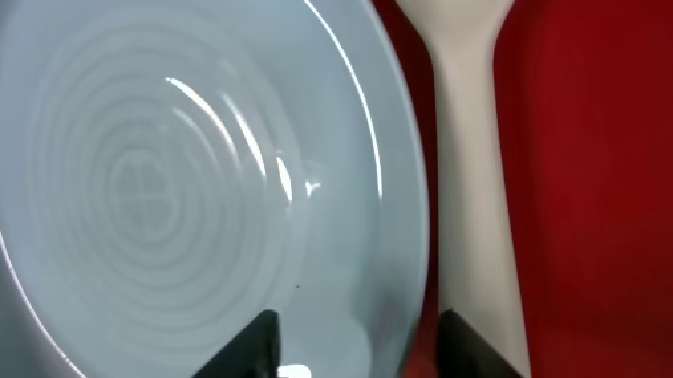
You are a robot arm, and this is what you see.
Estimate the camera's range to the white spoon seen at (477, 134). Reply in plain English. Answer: Approximately 0.090 m.
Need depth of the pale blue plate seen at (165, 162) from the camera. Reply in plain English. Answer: About 0.132 m from the camera.
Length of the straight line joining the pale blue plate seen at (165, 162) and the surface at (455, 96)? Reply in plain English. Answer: My estimate is 0.088 m.
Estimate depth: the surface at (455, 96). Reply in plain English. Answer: It's 0.090 m away.
